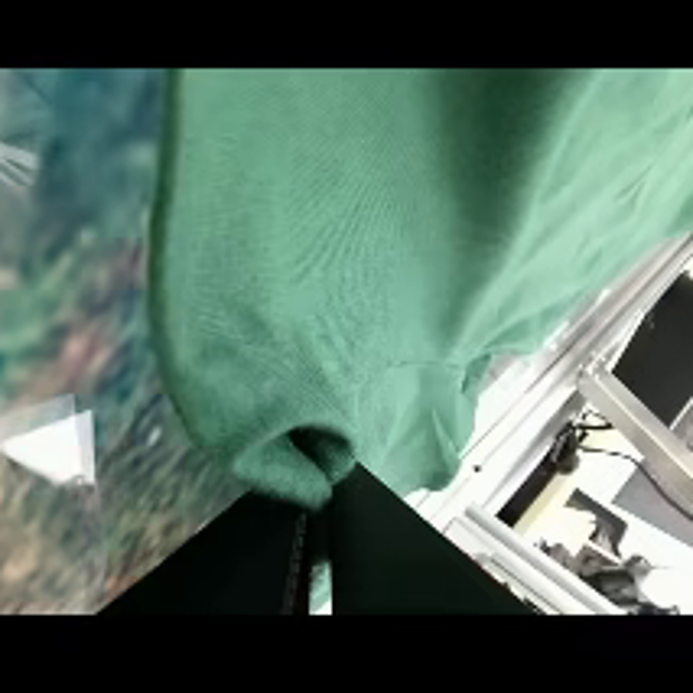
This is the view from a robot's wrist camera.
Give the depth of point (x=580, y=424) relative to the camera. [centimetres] 70.9 centimetres
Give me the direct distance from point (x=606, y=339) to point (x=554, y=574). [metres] 0.226 metres
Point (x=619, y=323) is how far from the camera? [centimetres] 62.5 centimetres
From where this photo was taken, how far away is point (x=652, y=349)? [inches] 27.1 inches
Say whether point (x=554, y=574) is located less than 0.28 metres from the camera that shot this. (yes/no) no
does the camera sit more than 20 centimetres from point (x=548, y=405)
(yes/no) yes
